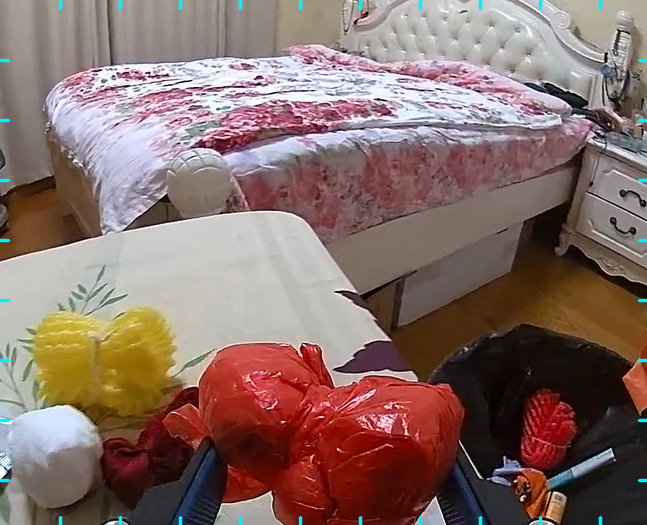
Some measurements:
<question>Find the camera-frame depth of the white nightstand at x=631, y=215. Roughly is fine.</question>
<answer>approx. 143 cm</answer>
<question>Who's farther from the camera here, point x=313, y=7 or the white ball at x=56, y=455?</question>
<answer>point x=313, y=7</answer>
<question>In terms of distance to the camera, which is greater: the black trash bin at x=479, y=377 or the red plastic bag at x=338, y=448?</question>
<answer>the black trash bin</answer>
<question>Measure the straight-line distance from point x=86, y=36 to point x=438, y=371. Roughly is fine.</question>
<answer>approx. 287 cm</answer>
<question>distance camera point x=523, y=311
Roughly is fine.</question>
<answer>approx. 138 cm</answer>
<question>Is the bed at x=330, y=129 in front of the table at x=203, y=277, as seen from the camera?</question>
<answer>nope</answer>
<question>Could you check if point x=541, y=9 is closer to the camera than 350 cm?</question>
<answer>yep</answer>
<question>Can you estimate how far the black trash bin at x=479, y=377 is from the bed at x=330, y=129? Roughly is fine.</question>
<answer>approx. 57 cm</answer>
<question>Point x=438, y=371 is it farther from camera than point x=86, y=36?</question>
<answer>nope</answer>
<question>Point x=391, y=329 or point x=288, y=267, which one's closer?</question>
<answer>point x=288, y=267</answer>
